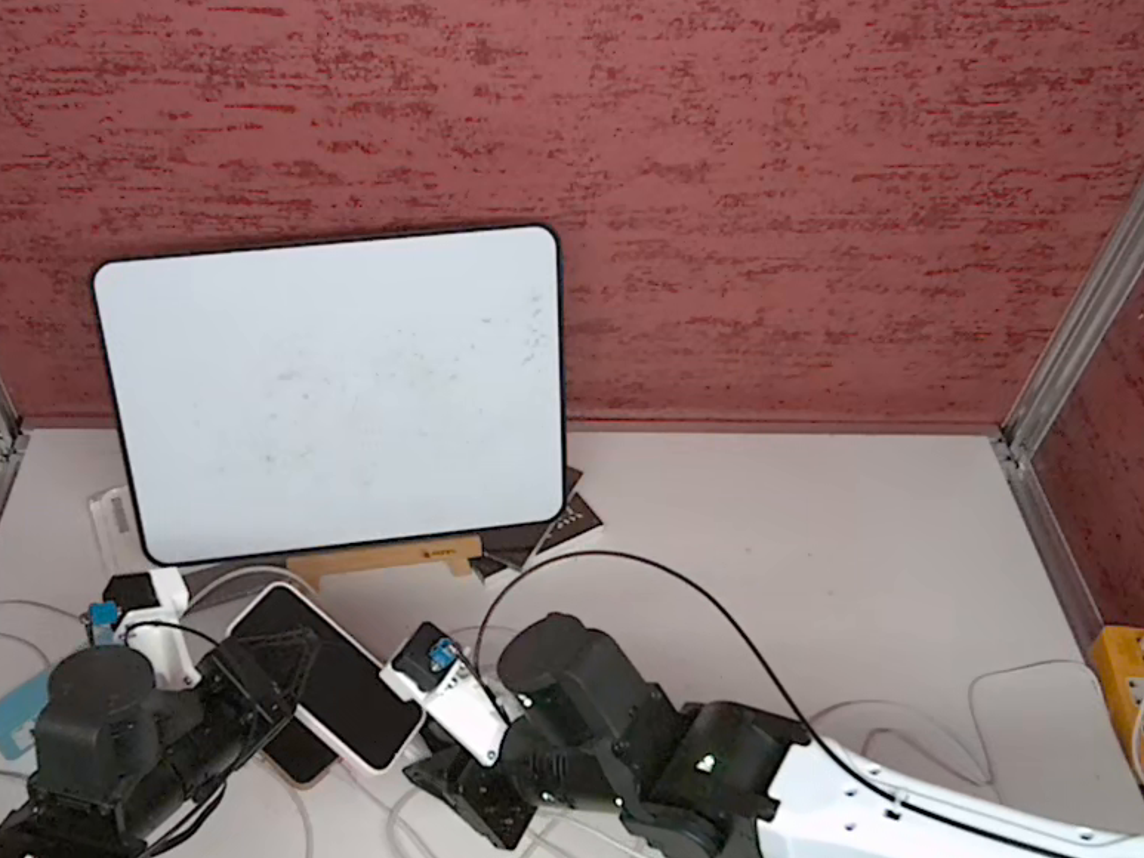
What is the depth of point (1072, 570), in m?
1.18
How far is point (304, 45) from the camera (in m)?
0.92
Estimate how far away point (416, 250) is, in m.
0.95
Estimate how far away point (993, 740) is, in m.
0.99
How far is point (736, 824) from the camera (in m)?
0.54
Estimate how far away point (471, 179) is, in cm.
102.0
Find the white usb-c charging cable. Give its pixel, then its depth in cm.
(305, 818), 93.5 cm
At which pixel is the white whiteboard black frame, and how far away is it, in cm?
(305, 392), 99.2 cm
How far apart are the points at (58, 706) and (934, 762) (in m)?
0.76
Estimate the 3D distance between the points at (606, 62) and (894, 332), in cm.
46.2
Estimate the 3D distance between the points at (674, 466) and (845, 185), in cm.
35.0
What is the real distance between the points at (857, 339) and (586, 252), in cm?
32.6
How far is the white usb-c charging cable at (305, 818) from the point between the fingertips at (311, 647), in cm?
23.3
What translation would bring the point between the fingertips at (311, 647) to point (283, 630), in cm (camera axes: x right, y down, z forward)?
-1.8, -1.3, -1.4
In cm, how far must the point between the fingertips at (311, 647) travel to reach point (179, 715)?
12.7
